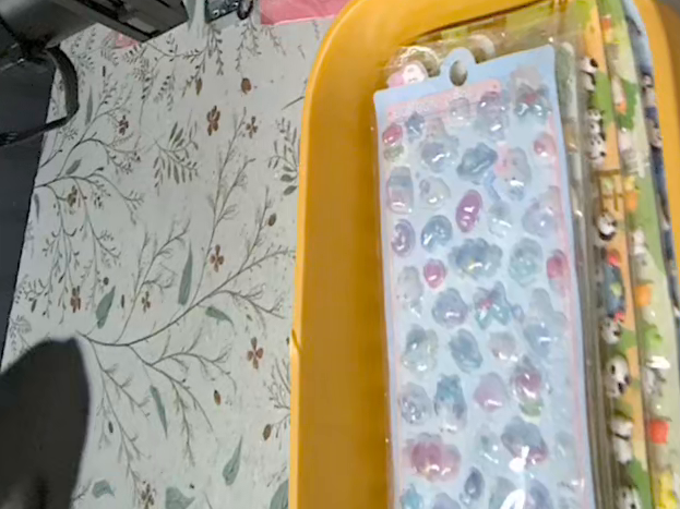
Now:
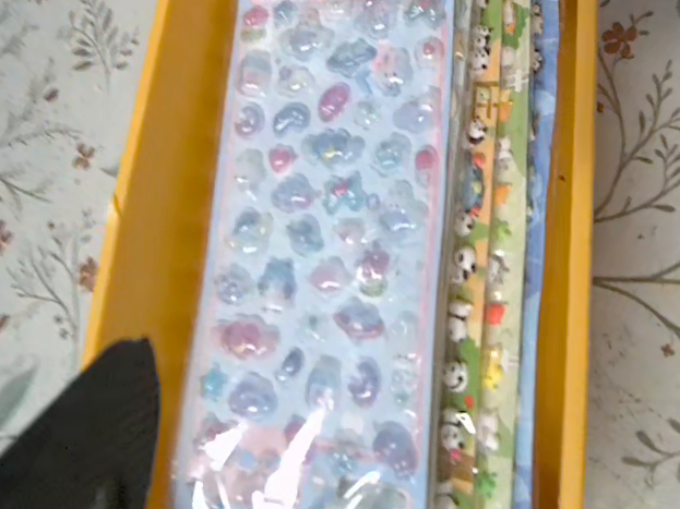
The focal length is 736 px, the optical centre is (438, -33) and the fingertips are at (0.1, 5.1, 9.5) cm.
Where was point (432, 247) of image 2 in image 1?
[576, 360]
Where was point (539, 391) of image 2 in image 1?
out of view
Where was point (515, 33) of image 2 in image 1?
[628, 112]
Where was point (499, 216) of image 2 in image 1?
[645, 319]
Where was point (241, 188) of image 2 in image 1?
[405, 306]
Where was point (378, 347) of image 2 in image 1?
[544, 471]
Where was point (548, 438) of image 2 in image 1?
out of view
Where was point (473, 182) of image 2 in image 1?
[612, 283]
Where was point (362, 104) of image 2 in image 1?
[493, 210]
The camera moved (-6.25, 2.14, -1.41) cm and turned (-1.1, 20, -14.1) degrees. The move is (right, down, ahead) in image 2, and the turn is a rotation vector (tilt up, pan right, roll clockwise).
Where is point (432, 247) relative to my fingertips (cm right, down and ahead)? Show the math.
Match in image 1: (576, 360)
Lens distortion: small
With the camera's turn undone = (576, 360) rotated by (1.1, -20, 14.1) degrees = (219, 339)
Disparity in x = 219 - 432 = -213 px
Pixels from centre = 219 - 438 = -219 px
Depth = (focal length * move right - pixels from centre * move ahead) / disparity = (736 * (-6.25) - (-219) * (-1.41)) / (-213) = (-4600 - 308.79) / (-213) = -4908.79 / (-213) = 23.0 cm
Right of the camera ~ -0.2 cm
Down from the camera ~ 8.2 cm
From the fingertips = (right, down, depth) - fingertips = (-0.2, 8.2, 23.0) - (0.1, 5.1, 9.5) = (-0.3, 3.1, 13.5) cm
Between the fingers? no
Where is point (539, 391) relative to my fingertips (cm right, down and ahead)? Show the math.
Match in image 1: out of view, so can't triangulate
Depth ~ 22.5 cm
Right of the camera ~ 3.1 cm
Down from the camera ~ 12.2 cm
From the fingertips = (right, down, depth) - fingertips = (3.1, 12.2, 22.5) - (0.1, 5.1, 9.5) = (3.0, 7.1, 13.0) cm
Between the fingers? no
